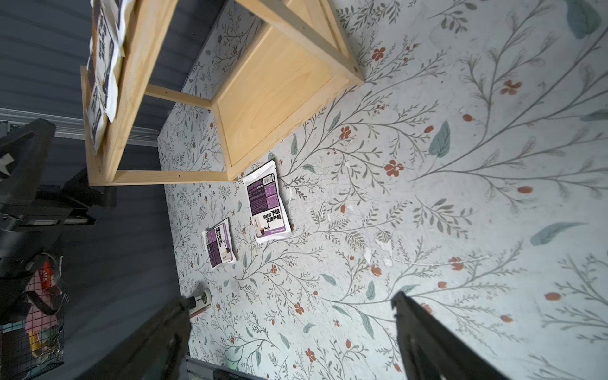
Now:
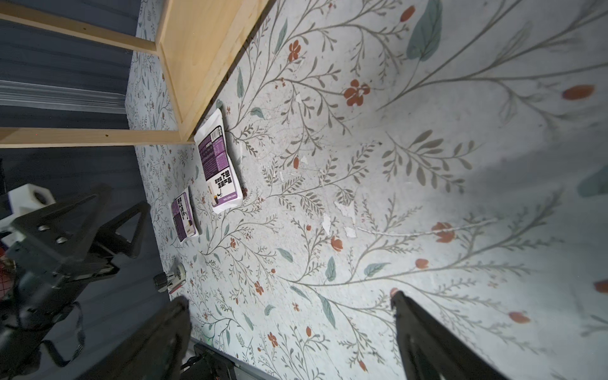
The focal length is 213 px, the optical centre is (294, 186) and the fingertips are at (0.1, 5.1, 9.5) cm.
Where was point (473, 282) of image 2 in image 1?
[477, 297]
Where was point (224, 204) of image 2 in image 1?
[270, 235]
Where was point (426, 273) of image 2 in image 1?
[445, 291]
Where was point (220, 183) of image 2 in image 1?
[268, 218]
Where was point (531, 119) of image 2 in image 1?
[503, 200]
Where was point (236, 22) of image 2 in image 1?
[297, 113]
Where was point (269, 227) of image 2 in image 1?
[314, 256]
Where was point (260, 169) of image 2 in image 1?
[309, 210]
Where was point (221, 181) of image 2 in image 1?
[270, 217]
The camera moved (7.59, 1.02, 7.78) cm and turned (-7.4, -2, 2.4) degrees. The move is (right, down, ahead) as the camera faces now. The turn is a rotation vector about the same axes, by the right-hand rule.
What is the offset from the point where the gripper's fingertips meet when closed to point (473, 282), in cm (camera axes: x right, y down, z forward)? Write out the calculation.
Match in image 1: (477, 297)
Lens distortion: small, but non-square pixels can throw off triangulation
Depth by eye ≈ 12.7 cm
Right of the camera ≈ 10.7 cm
Down from the camera ≈ 5.4 cm
Offset = (right, down, depth) - fingertips = (10.7, 5.4, 12.7) - (0.1, 5.1, 9.5) = (10.6, 0.3, 3.2) cm
If I closed now, would that point be between the fingertips? no
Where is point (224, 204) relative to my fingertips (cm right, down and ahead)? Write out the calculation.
Match in image 1: (270, 235)
Lens distortion: small
Corrected for the turn = (270, 235) rotated by (7.4, 2, -2.4) degrees = (279, 207)
Disparity in x = 279 - 224 = 55 px
Pixels from centre = 279 - 294 = -15 px
Depth = (focal length * move right - pixels from centre * move ahead) / disparity = (213 * 7.59 - (-15) * 7.78) / 55 = (1616.67 - (-116.7)) / 55 = 1733.37 / 55 = 31.5 cm
Right of the camera ≈ -10.4 cm
Down from the camera ≈ 2.5 cm
Offset = (right, down, depth) - fingertips = (-10.4, 2.5, 31.5) - (0.1, 5.1, 9.5) = (-10.5, -2.6, 22.0) cm
If I closed now, would that point be between the fingertips? no
